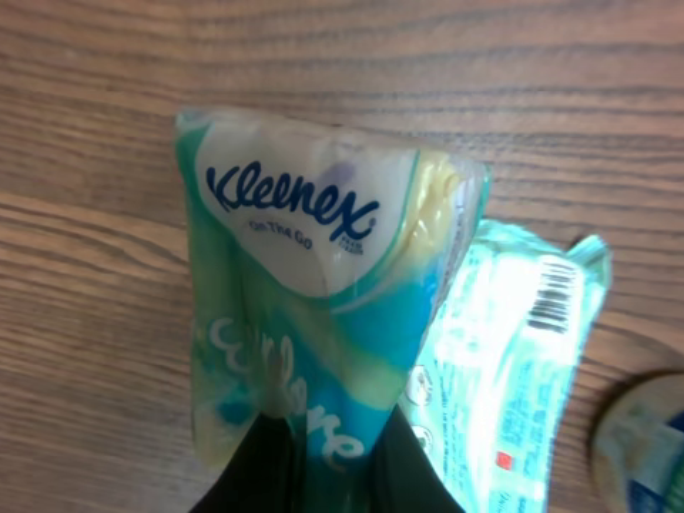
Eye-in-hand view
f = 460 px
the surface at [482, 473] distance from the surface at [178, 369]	11.8 cm
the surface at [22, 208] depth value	17.2 cm
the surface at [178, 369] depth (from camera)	18.1 cm
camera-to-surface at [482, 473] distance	15.8 cm
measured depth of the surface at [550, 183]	18.0 cm
